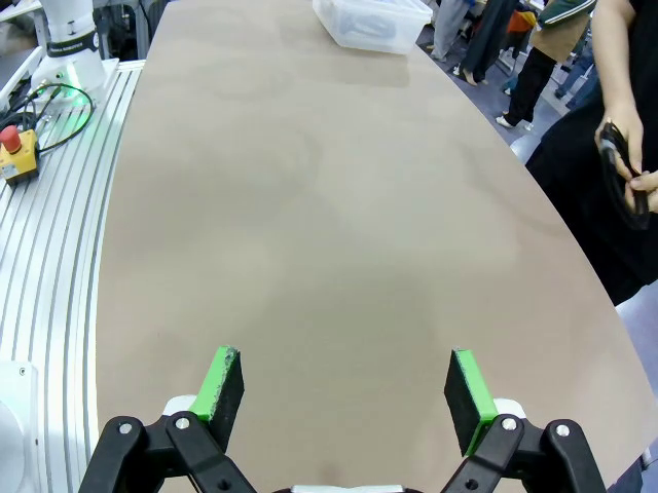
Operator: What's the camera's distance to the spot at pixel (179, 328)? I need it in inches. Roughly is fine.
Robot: 12 inches
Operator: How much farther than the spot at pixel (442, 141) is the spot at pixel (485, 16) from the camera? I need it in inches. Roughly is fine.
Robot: 76 inches
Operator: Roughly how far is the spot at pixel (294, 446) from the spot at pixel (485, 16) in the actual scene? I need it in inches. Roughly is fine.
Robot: 130 inches
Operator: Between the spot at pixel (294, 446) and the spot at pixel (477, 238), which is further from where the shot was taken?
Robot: the spot at pixel (477, 238)
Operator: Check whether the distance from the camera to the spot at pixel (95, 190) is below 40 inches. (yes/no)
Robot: yes
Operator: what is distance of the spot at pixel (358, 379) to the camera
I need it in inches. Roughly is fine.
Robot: 12 inches
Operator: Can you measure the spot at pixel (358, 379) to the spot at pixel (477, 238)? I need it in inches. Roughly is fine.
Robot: 9 inches
